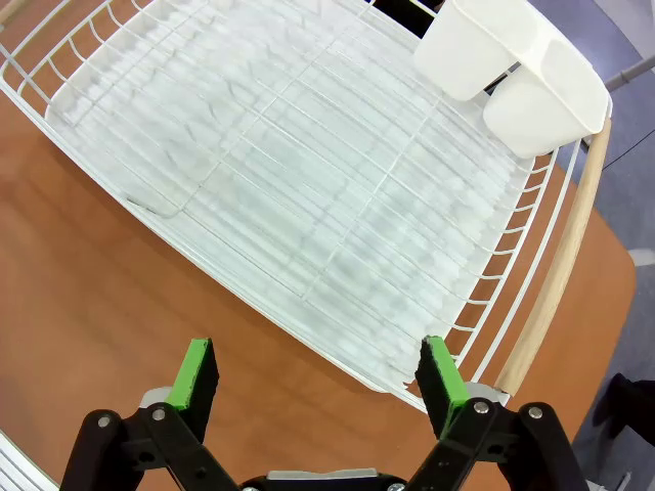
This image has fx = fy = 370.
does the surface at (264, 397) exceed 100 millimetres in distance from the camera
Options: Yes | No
Yes
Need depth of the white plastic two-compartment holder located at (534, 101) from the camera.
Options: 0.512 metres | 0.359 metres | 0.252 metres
0.252 metres
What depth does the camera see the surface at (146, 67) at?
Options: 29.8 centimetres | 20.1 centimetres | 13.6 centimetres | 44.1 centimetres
29.8 centimetres
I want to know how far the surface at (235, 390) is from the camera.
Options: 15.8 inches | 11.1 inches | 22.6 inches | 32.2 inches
11.1 inches
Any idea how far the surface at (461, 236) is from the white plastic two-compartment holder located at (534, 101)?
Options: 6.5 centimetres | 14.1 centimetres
14.1 centimetres
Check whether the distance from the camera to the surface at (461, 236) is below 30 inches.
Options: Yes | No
Yes
